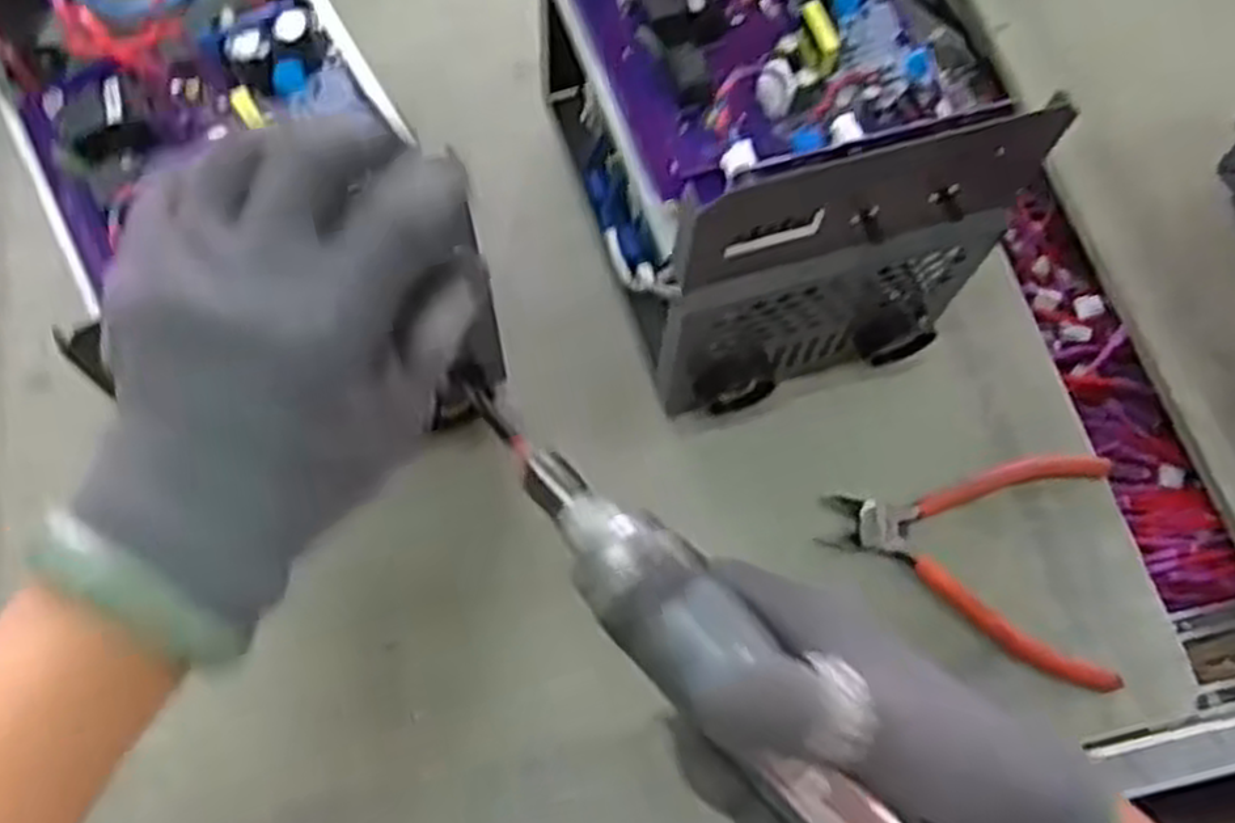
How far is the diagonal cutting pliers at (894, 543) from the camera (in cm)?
48.9
